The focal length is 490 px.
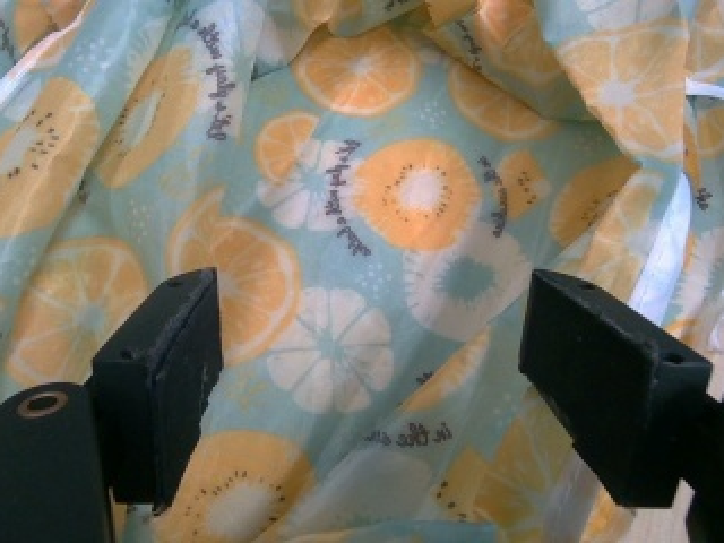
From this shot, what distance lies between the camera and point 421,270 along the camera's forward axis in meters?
0.17

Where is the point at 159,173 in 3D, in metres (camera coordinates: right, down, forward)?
(-0.057, -0.028, 0.134)

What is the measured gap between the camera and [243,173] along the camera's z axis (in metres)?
0.18

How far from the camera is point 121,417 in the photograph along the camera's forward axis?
6.6cm

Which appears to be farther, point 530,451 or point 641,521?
point 641,521

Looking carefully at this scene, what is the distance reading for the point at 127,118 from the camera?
0.14m

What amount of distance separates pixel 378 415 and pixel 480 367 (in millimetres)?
40

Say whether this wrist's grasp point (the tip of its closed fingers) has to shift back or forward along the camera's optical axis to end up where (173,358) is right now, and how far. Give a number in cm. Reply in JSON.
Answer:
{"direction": "back", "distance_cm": 4.2}

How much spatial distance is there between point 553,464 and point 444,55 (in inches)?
6.95

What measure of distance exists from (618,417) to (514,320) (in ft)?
0.18

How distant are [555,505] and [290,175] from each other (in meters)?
0.14

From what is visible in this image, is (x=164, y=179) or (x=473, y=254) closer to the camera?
(x=164, y=179)

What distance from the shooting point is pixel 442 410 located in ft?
0.41

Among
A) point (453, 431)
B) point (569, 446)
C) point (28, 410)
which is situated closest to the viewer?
point (28, 410)

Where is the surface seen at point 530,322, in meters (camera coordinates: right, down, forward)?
(0.033, 0.010, 0.099)

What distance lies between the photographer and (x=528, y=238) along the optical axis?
0.588ft

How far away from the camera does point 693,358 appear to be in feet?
0.23

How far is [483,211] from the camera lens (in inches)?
7.18

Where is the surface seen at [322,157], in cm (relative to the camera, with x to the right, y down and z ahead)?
(-1.5, -4.4, 18.6)

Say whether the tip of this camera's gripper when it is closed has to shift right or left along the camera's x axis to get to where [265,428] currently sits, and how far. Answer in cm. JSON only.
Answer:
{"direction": "left", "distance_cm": 3.2}

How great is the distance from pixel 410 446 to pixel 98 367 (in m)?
0.08

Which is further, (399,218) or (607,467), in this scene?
(399,218)

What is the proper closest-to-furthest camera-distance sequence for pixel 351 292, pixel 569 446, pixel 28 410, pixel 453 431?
pixel 28 410 < pixel 569 446 < pixel 453 431 < pixel 351 292

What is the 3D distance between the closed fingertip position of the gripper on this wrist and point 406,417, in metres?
0.03

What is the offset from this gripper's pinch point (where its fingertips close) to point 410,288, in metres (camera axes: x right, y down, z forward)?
(0.013, -0.001, 0.054)

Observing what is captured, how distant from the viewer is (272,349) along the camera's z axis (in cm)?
15.5
